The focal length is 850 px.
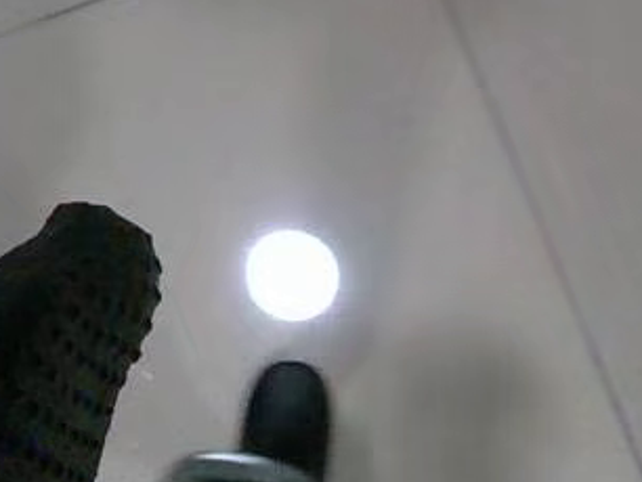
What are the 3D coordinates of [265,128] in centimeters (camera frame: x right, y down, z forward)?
(-4.1, -8.2, 62.2)

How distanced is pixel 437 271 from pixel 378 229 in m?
0.05

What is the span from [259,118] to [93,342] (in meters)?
0.55

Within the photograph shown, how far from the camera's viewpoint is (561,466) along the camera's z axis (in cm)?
60.2

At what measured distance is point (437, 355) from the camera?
60.8 centimetres

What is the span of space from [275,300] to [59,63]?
0.774ft

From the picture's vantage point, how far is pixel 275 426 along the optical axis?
597 mm

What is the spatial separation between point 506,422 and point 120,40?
39.3 cm

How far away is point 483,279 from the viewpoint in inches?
24.06

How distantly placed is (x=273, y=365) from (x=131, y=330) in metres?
0.52

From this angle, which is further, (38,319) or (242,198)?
(242,198)

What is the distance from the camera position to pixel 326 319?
612 mm

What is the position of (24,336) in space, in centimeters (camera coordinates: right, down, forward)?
(-2.5, 0.8, 7.6)

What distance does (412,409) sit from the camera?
607 millimetres

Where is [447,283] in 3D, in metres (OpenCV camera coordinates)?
(0.091, 0.031, 0.611)

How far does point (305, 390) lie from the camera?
1.990 ft

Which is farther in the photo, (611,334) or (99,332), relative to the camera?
(611,334)

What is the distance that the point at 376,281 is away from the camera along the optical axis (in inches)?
24.13

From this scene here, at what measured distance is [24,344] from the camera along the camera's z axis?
0.246 ft

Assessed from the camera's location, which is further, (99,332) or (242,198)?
(242,198)

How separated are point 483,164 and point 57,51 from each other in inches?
12.76
